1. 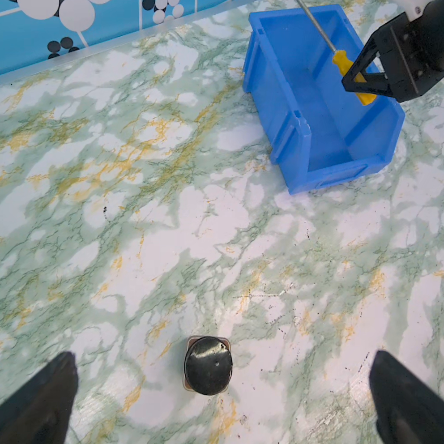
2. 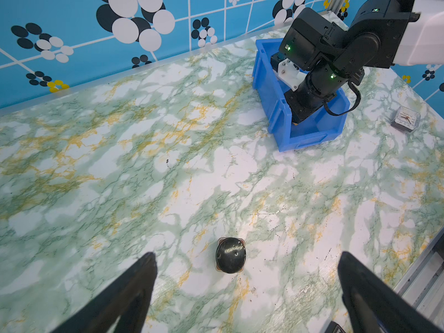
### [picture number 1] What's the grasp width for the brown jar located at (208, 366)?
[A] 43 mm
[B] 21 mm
[A]

